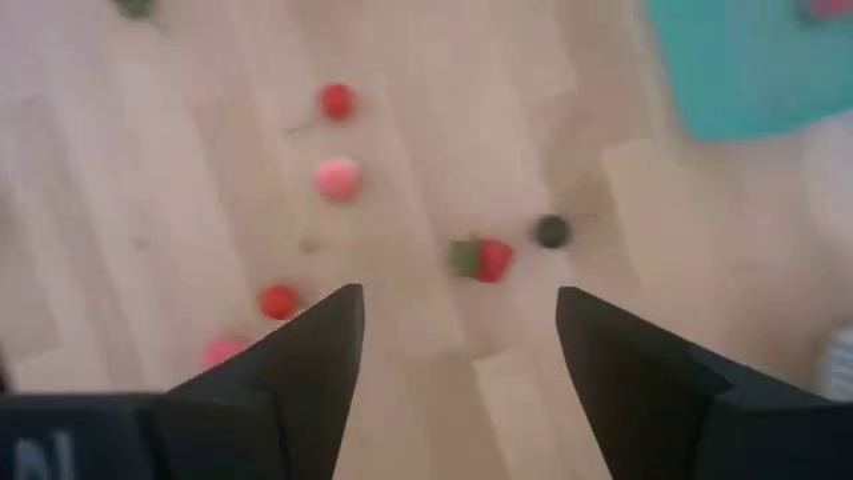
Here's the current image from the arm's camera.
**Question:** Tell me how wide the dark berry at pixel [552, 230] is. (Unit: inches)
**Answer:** 1.1 in.

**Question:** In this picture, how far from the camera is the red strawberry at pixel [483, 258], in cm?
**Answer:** 30.2 cm.

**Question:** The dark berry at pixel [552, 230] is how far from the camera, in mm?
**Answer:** 310 mm.

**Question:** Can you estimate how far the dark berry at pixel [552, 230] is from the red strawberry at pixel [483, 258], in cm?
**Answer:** 5.5 cm.

